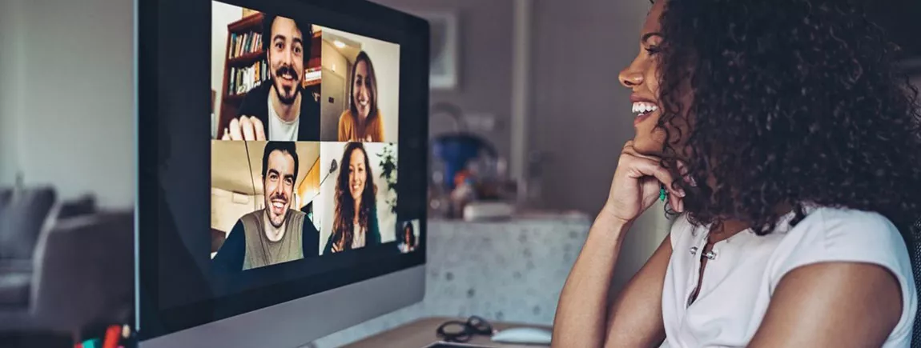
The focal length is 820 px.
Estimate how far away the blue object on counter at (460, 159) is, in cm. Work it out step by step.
Edge pixels: (434, 155), (497, 155)
Physical size ≈ 29.0 cm
Apparent size = 497 − 434 = 63 px
Depth = focal length × physical size ÷ apparent size = 820 × 29.0 ÷ 63 = 377.5 cm
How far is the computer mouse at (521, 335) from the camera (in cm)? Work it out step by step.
Edge pixels: (493, 334), (551, 337)
Physical size ≈ 9.0 cm
Apparent size = √((551 − 493)² + (337 − 334)²) = 58 px
Depth = focal length × physical size ÷ apparent size = 820 × 9.0 ÷ 58 = 127.2 cm
